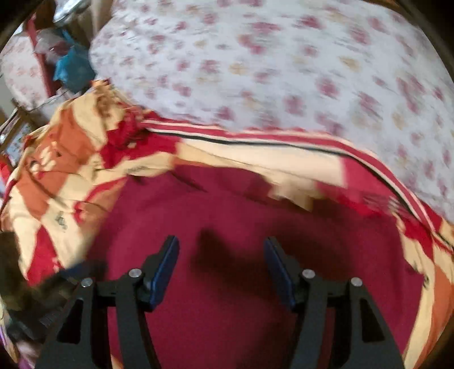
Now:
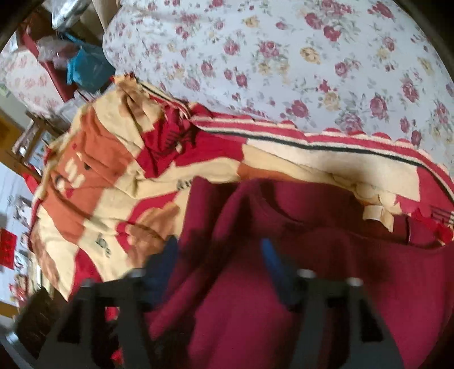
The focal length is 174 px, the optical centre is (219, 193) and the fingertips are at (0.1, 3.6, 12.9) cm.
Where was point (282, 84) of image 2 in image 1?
[213, 94]
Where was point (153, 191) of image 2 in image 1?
[107, 178]
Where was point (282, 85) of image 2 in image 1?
[214, 94]
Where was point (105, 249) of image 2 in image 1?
[62, 225]
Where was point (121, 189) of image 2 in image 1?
[83, 176]
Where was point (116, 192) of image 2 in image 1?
[78, 177]
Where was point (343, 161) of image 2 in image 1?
[260, 153]
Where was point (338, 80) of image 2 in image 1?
[257, 87]
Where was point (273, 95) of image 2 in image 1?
[206, 103]
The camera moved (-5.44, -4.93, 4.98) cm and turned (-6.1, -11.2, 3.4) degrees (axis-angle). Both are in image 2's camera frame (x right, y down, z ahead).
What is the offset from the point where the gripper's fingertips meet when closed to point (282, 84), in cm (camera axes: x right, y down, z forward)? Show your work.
Match in image 1: (213, 94)
Lens distortion: too large to triangulate
Depth: about 18.6 cm
Right of the camera: about 8.3 cm
Down from the camera: about -14.4 cm
Offset = (right, down, depth) - fingertips = (8.3, -14.4, 18.6) - (0.1, 3.6, 12.9) = (8.2, -18.0, 5.7) cm
Would closing now pinch that exact spot? no
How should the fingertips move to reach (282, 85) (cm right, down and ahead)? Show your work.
Match in image 1: (214, 94)
Lens distortion: too large to triangulate
Depth: about 18.7 cm
Right of the camera: about 8.3 cm
Down from the camera: about -14.4 cm
Offset = (right, down, depth) - fingertips = (8.3, -14.4, 18.7) - (0.1, 3.6, 12.9) = (8.2, -18.0, 5.8) cm
Would closing now pinch that exact spot? no
